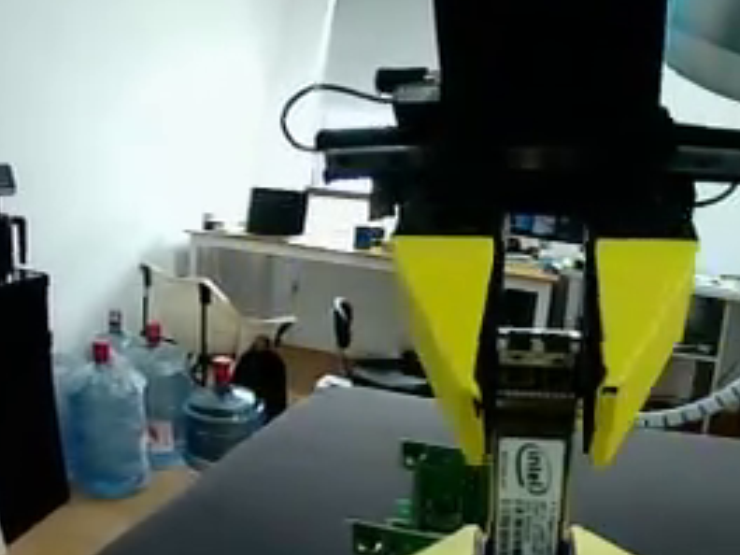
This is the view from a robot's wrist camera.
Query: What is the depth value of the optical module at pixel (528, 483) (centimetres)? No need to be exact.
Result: 10 cm or so.
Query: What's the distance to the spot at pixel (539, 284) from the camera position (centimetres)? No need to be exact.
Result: Around 232 cm.
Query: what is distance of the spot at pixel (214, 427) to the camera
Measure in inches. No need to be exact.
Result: The depth is 64 in.
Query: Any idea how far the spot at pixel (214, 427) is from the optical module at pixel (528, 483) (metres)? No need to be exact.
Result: roughly 1.64 m
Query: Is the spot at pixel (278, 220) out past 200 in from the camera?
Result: no
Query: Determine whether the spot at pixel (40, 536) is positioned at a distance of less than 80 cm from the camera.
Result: no
